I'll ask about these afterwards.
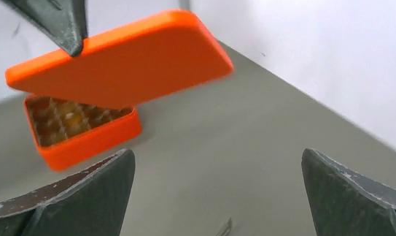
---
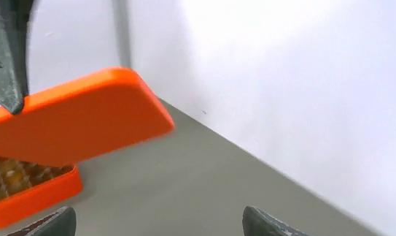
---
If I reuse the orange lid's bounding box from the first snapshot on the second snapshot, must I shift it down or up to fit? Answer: down
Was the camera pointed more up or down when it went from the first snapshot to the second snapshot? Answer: up
